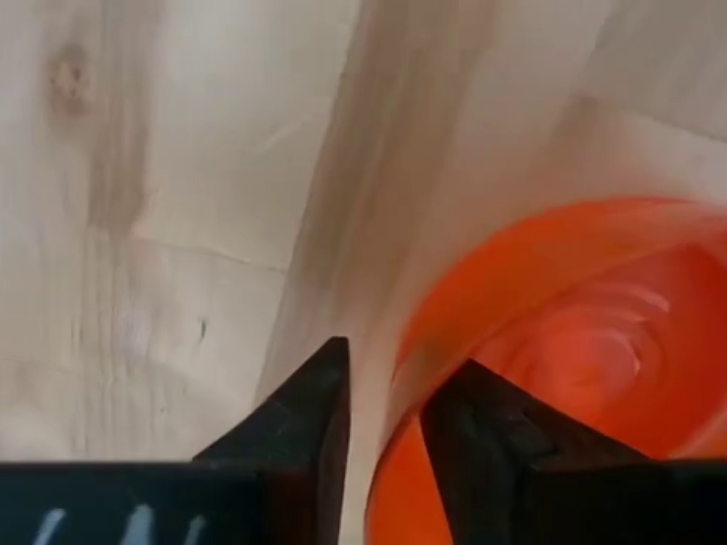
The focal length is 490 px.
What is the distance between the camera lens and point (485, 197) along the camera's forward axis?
0.122 metres

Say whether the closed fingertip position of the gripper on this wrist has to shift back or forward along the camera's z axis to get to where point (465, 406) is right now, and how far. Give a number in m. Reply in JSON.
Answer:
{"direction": "back", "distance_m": 0.034}

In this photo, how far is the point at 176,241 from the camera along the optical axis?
0.122 meters

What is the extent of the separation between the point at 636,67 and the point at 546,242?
0.141 ft

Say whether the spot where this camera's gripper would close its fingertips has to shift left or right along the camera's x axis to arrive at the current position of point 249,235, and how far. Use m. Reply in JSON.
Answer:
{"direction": "left", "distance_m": 0.034}

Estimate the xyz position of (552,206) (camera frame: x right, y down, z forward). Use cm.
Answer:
(4.7, -1.6, 12.4)

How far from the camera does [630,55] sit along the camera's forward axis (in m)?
0.110

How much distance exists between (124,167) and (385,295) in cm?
7.2

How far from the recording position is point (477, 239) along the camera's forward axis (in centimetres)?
12.7

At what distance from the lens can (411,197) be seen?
0.397 ft

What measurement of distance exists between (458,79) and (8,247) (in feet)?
0.386

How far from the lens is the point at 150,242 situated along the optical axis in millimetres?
122

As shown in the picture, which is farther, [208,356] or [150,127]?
[208,356]

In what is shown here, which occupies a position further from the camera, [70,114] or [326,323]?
[326,323]

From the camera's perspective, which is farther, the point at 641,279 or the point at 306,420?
the point at 641,279

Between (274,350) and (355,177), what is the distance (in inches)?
2.13

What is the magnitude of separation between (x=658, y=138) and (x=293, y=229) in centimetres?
9.0

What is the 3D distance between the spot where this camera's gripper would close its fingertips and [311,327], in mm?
33

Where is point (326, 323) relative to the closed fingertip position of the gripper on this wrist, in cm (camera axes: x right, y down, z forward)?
(-1.6, -0.6, 2.5)

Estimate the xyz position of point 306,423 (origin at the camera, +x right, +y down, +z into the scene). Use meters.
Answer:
(-0.008, 0.020, 0.065)

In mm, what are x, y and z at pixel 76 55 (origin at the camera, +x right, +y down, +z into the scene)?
(-62, -47, 102)

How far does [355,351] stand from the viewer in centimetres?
13.9

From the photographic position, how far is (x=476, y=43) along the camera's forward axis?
0.352 feet

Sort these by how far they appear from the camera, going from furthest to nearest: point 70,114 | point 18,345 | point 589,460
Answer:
point 18,345, point 70,114, point 589,460

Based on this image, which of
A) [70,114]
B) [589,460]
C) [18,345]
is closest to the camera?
[589,460]

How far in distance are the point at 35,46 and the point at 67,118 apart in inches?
0.61

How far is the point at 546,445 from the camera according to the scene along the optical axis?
61 mm
